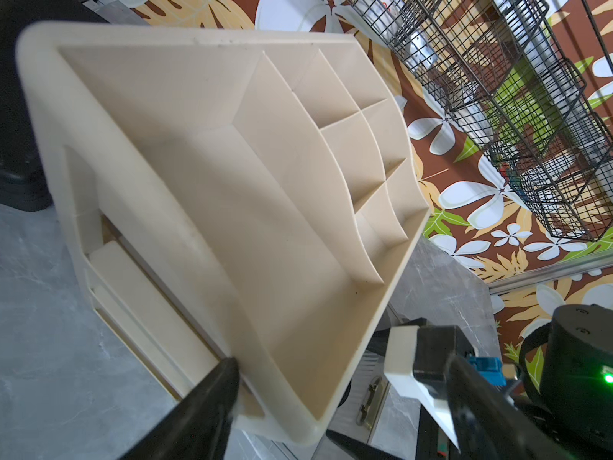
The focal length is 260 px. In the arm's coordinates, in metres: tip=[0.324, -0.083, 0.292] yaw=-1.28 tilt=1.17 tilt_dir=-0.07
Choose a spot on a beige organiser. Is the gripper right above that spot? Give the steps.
Beige organiser: at (232, 141)
Going straight down, the gripper lands at: (175, 395)
Offset right in the image ≈ -0.051 m (measured parallel to the ground, though from here the point appears right of the landing spot)
Offset up in the image ≈ 0.131 m
Image right, in the arm's axes = (cos(yaw), sin(yaw)) = (cos(-1.28), sin(-1.28)) = (0.287, -0.958)
Image up, in the arm's axes = (-sin(yaw), cos(yaw)) = (0.958, 0.287)
Move = offset right · image right + offset up · image up = -0.051 · (0.287, -0.958) + 0.131 · (0.958, 0.287) = (0.111, 0.086) m
Target = tip + move = (0.324, -0.083) + (0.111, 0.086) = (0.435, 0.003) m
Distance to move = √(0.111² + 0.086²) = 0.140 m
Lined up (within 0.02 m)? 0.140 ≥ 0.02, so no
